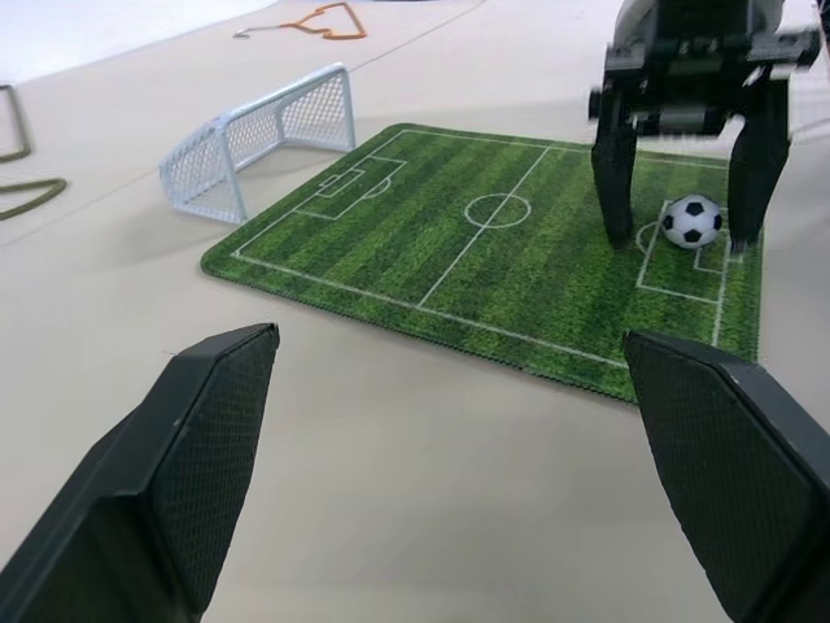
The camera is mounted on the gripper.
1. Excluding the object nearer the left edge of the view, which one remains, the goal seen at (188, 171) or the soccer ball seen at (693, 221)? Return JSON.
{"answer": "the soccer ball"}
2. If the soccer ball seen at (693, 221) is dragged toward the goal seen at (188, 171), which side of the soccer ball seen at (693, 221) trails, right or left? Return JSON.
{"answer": "right"}
